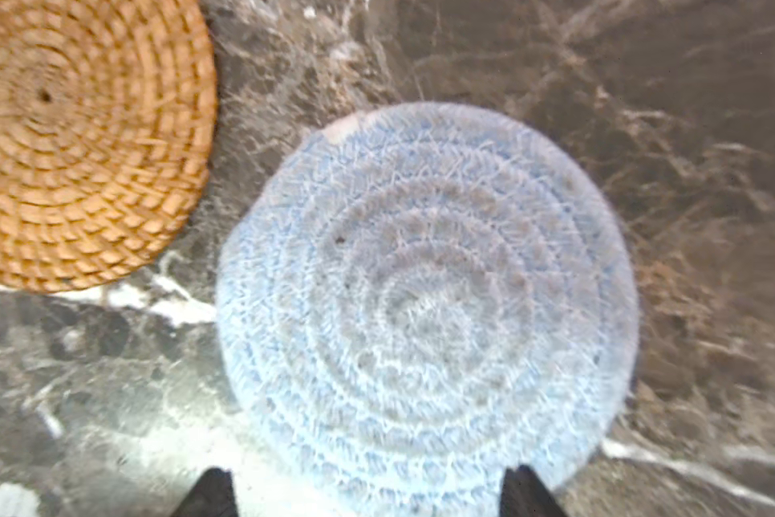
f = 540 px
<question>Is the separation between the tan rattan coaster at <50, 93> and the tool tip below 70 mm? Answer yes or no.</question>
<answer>no</answer>
